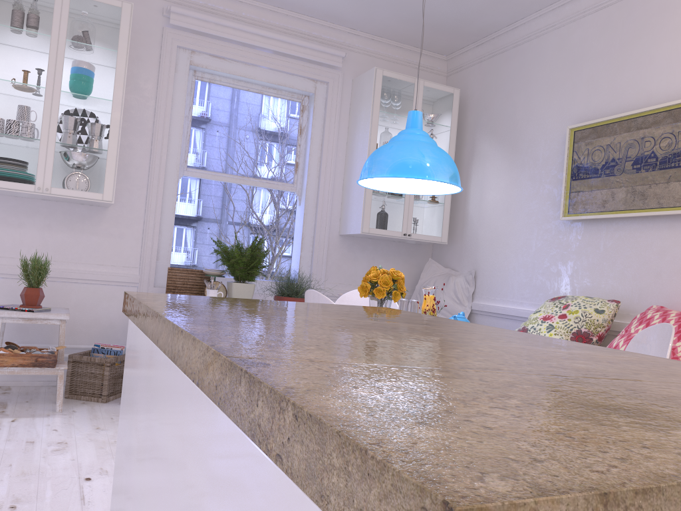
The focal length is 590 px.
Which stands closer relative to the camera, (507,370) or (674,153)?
(507,370)

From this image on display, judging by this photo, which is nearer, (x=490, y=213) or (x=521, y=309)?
(x=521, y=309)

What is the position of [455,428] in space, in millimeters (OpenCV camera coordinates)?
(64, 96, 327)

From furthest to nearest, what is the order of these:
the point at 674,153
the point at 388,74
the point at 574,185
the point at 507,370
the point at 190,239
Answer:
the point at 190,239
the point at 388,74
the point at 574,185
the point at 674,153
the point at 507,370

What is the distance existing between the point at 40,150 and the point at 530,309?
11.1 ft

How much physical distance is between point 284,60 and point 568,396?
458cm

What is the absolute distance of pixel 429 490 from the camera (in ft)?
0.75

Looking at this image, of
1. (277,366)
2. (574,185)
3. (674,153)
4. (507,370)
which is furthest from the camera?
(574,185)

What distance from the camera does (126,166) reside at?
13.7 ft

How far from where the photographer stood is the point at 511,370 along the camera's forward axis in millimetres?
572

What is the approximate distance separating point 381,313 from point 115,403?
2866 mm

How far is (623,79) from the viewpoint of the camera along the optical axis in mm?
3643

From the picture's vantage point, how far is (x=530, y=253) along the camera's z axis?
4.22 metres

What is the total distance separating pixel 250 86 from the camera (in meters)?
4.71

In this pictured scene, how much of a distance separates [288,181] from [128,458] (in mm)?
4021

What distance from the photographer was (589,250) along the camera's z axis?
12.3 ft

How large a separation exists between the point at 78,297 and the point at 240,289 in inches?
45.0

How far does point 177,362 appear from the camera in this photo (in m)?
0.69

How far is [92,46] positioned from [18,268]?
1519 mm

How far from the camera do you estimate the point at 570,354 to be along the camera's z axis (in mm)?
767

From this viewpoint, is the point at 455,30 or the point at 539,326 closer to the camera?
the point at 539,326

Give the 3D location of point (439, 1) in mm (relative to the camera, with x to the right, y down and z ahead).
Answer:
(713, -1831, 4256)

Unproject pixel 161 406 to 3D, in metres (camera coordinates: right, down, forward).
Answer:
(-0.23, 0.19, 0.75)
